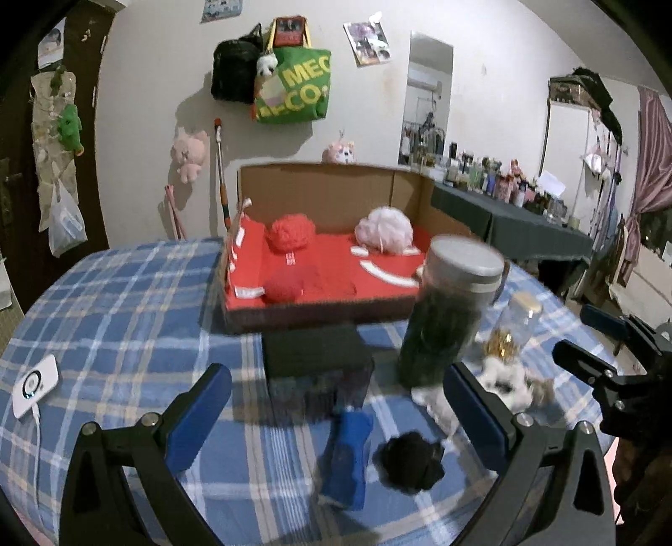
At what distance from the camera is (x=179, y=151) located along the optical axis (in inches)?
37.00

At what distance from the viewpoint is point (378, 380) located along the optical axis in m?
0.219

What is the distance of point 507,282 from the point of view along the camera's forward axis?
39.5 centimetres

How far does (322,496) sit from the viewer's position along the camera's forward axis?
0.395 ft

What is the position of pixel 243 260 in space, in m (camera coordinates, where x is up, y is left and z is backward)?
(0.041, 0.123, -0.324)

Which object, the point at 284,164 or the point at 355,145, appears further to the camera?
the point at 355,145

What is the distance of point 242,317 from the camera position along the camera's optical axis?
0.772 ft

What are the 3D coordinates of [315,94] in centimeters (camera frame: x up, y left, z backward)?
(82.8, 8.9, -84.7)

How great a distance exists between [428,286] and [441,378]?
0.274 ft

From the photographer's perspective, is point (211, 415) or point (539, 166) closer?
point (211, 415)

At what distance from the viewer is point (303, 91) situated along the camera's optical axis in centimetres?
82.7

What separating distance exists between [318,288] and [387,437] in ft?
0.665

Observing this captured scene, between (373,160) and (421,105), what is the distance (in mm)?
3458

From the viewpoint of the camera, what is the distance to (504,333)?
227 millimetres

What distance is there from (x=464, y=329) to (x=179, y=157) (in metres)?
1.333

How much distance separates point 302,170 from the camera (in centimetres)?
41.1

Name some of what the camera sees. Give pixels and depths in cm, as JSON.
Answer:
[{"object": "counter", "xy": [126, 319], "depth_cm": 24.0}, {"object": "box", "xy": [332, 252], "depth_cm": 42.2}]

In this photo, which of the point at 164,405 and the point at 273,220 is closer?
the point at 164,405
